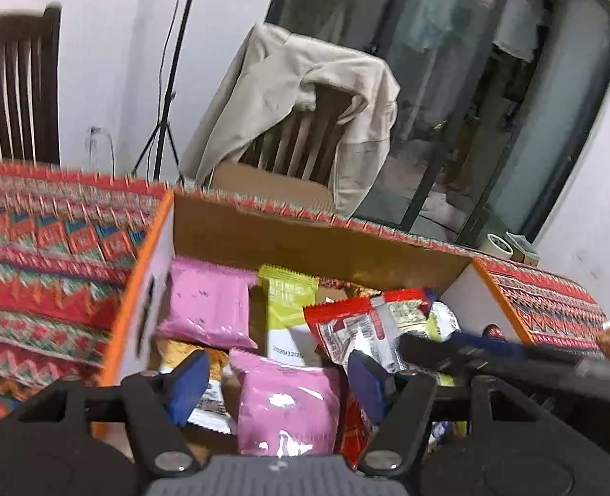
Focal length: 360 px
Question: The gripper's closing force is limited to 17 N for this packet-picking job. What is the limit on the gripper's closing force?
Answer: The gripper's closing force is limited to 17 N.

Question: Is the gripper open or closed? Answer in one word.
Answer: Open

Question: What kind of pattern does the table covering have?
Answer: Colourful geometric bands

Question: The tripod located at x=168, y=108 is how far from the pink packet located at x=287, y=405?
Answer: 55.2 inches

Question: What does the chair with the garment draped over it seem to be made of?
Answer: Dark wood

